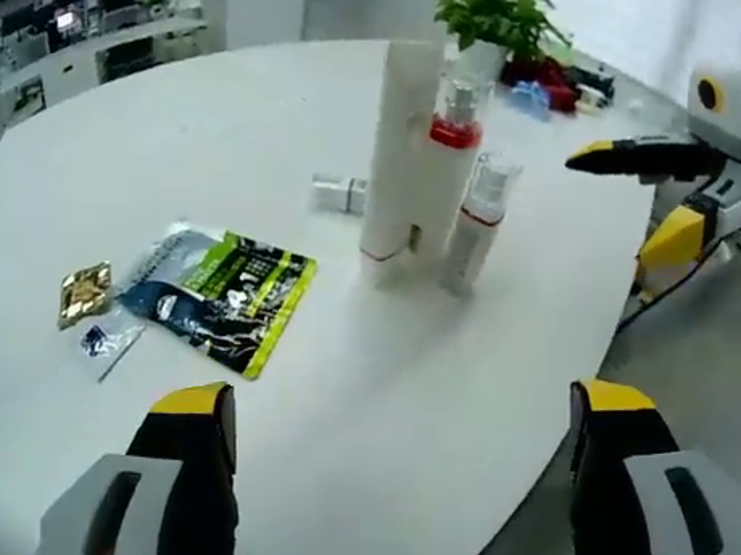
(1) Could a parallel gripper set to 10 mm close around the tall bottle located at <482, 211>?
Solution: No.
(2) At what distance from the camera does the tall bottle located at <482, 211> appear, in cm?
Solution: 22.9
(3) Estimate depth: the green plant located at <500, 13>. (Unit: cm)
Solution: 79.5
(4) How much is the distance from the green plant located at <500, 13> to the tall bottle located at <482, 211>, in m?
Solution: 0.892
